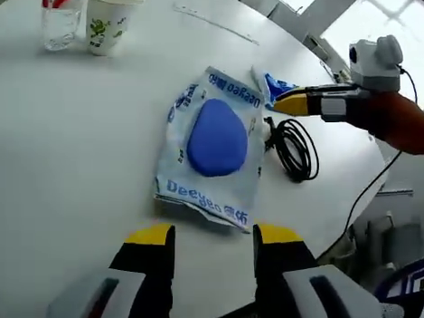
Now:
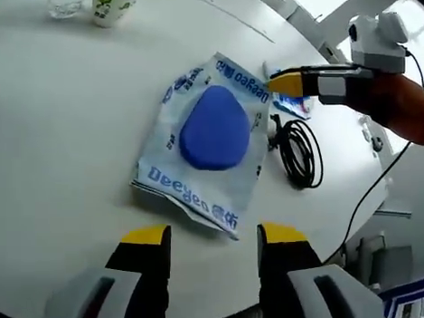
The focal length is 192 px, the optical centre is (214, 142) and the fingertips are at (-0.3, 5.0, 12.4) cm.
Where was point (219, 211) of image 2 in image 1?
[230, 210]
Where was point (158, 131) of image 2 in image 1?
[168, 148]
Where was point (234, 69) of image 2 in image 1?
[226, 80]
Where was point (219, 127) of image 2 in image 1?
[220, 137]
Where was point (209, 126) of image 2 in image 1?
[211, 137]
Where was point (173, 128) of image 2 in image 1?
[180, 143]
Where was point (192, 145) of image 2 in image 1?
[198, 156]
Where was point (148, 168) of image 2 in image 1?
[166, 182]
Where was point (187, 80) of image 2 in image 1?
[185, 97]
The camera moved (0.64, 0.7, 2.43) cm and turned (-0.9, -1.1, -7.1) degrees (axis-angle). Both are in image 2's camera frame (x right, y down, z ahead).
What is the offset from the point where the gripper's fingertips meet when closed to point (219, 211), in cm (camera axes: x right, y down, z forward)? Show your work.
In image 1: (230, 210)
Lens distortion: small
Corrected for the turn = (230, 210) rotated by (0.9, 1.1, 7.1) degrees = (225, 208)
Parallax in x = 225 - 219 = 6 px, too small to triangulate
Depth by eye ~ 15.5 cm
Right of the camera ~ 0.4 cm
Down from the camera ~ 5.8 cm
From the fingertips = (right, down, depth) - fingertips = (0.4, 5.8, 15.5) - (-0.3, 5.0, 12.4) = (0.7, 0.8, 3.1) cm
Would closing now pinch that exact spot? no
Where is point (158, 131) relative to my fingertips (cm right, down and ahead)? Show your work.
In image 1: (168, 148)
Lens distortion: small
Corrected for the turn = (168, 148) rotated by (0.9, 1.1, 7.1) degrees = (172, 139)
Parallax in x = 172 - 158 = 14 px
Pixels from centre = 172 - 214 = -42 px
Depth = (focal length * move right - pixels from centre * move ahead) / parallax = (192 * 0.64 - (-42) * 2.43) / 14 = (122.88 - (-102.06)) / 14 = 224.94 / 14 = 16.1 cm
Right of the camera ~ -4.9 cm
Down from the camera ~ -1.0 cm
From the fingertips = (right, down, depth) - fingertips = (-4.9, -1.0, 16.1) - (-0.3, 5.0, 12.4) = (-4.6, -6.0, 3.7) cm
Would closing now pinch that exact spot? no
